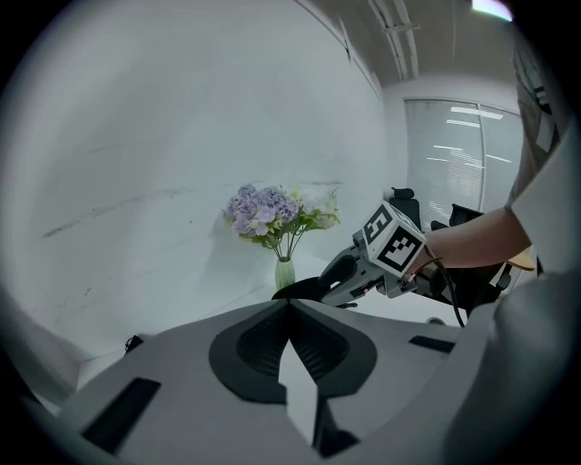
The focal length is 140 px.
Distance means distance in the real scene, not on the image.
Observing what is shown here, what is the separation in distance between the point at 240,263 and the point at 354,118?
3.084 ft

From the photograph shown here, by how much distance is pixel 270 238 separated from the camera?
0.28 metres

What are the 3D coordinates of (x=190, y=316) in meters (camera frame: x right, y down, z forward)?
(-0.249, 0.212, 0.264)

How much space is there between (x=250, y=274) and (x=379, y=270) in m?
0.33

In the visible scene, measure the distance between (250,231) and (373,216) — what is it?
0.21 meters

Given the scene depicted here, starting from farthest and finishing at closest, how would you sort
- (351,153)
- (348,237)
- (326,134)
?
(348,237) > (351,153) > (326,134)

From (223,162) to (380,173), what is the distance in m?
1.50

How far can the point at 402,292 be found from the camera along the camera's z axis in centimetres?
17.9

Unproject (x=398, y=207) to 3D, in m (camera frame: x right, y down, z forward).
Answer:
(1.270, -0.285, 1.338)

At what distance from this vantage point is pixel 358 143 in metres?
0.69

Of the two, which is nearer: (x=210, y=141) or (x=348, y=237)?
(x=210, y=141)

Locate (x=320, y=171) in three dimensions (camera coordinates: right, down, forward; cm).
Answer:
(11.4, -23.1, 48.9)

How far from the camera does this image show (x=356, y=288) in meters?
0.20

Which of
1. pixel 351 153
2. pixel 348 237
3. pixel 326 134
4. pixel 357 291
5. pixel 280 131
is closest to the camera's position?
pixel 357 291

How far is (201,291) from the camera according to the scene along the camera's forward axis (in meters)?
0.28

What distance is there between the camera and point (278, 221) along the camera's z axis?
0.579 ft

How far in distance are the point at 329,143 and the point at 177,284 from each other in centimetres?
67.7

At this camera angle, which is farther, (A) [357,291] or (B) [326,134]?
(B) [326,134]

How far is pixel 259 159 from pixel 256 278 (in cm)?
33.5

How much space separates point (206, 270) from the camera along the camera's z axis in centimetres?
28.3

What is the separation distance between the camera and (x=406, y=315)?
28.5 cm

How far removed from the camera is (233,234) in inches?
12.43

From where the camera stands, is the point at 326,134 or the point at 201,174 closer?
the point at 201,174
